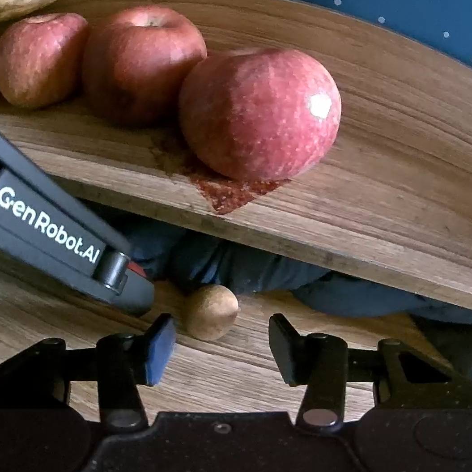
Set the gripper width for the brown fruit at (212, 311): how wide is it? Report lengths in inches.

1.1 in

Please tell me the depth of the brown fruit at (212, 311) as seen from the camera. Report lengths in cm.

15.5 cm

